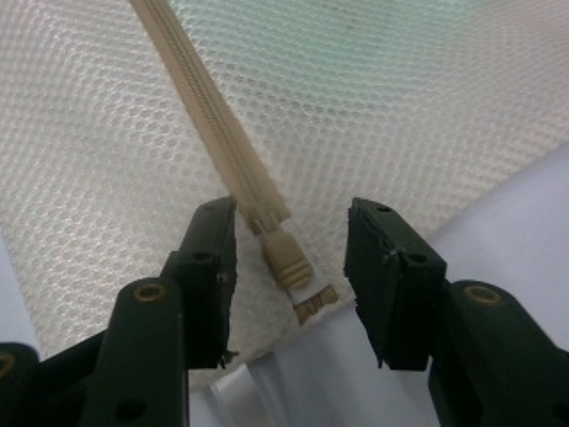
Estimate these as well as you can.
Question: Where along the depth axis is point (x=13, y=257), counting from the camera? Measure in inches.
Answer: about 4.9in

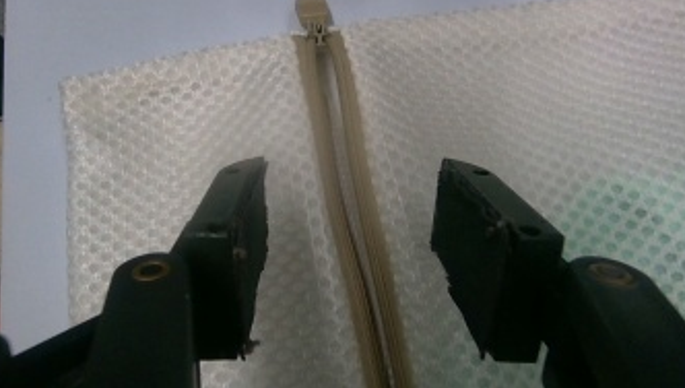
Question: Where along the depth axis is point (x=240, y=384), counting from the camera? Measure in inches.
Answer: about 4.1in

